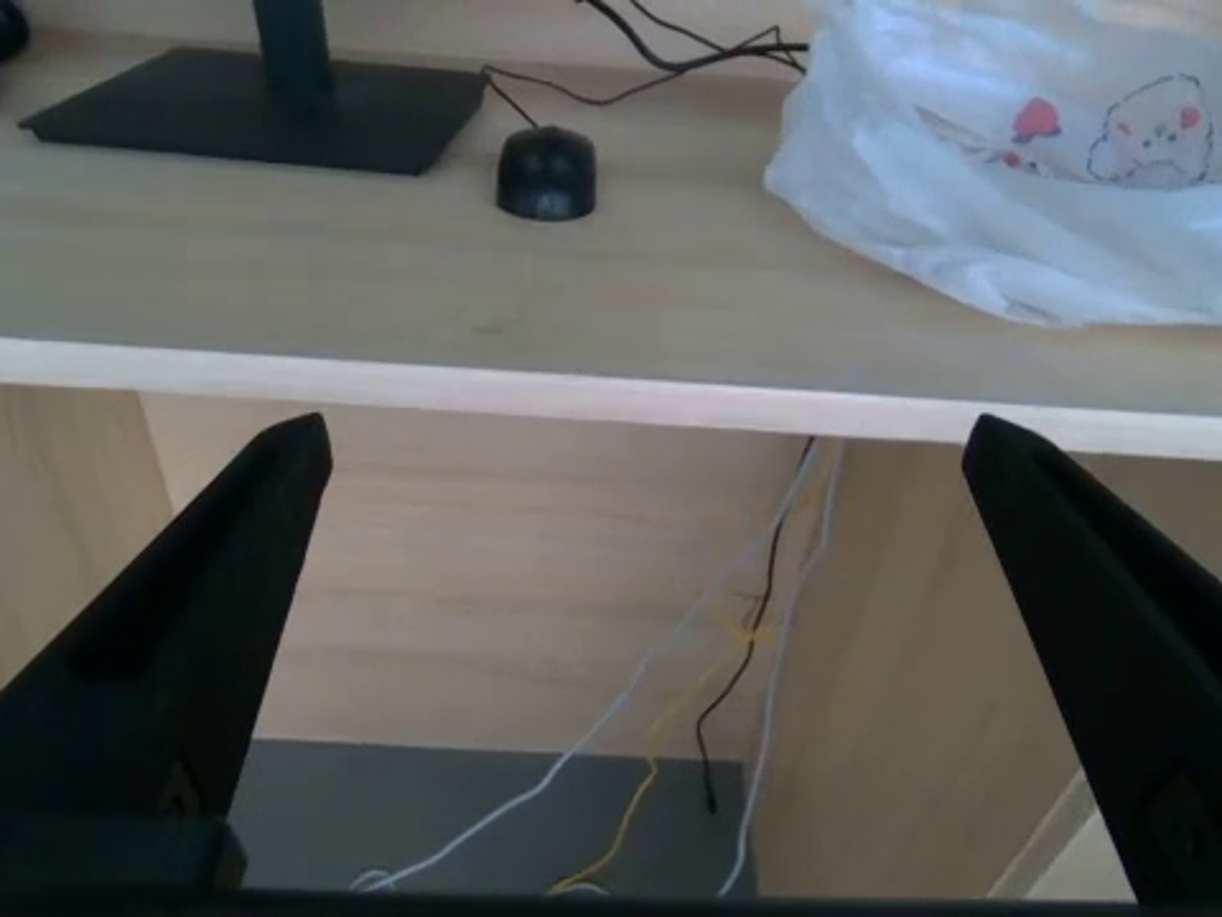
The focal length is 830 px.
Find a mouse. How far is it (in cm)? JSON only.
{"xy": [551, 161], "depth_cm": 38.9}
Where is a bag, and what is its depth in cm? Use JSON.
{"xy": [1121, 202], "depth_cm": 28.5}
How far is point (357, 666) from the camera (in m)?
1.028
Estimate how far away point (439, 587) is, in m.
0.945
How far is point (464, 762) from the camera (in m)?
1.090
